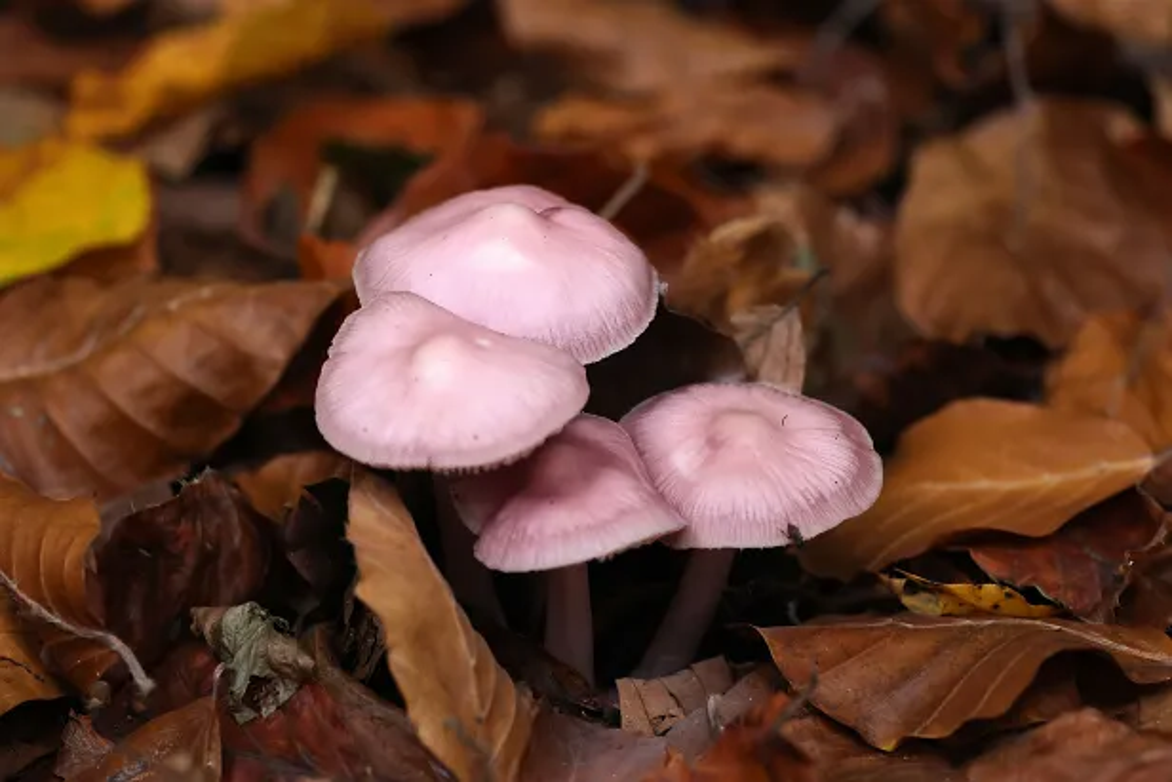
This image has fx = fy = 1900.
### Can u tell how long the mushroom cap @ (x=518, y=269) is
about 3.7 centimetres

### how far between the mushroom cluster @ (x=529, y=434) and the dry brown leaf @ (x=984, y=482)
about 8.4 centimetres

